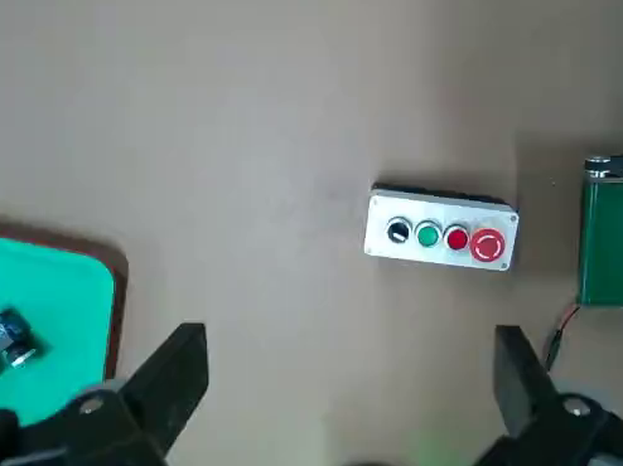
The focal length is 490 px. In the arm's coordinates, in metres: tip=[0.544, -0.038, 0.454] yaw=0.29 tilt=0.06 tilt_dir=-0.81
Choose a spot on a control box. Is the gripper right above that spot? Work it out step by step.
Control box: at (442, 231)
Going straight down, the gripper lands at: (369, 149)
Offset right in the image: about 0.081 m
Offset up in the image: about -0.085 m
Image right, in the arm's axes = (cos(yaw), sin(yaw)) = (cos(0.29), sin(0.29)) = (0.958, 0.286)
Image up, in the arm's axes = (-sin(yaw), cos(yaw)) = (-0.286, 0.958)
Move = offset right * image right + offset up * image up = 0.081 * (0.958, 0.286) + (-0.085) * (-0.286, 0.958) = (0.102, -0.058) m
New position = tip + move = (0.544, -0.038) + (0.102, -0.058) = (0.646, -0.096) m
Length of the move = sqrt(0.102^2 + (-0.058)^2) = 0.117 m
Lined up (within 0.02 m)? 0.117 >= 0.02, so no
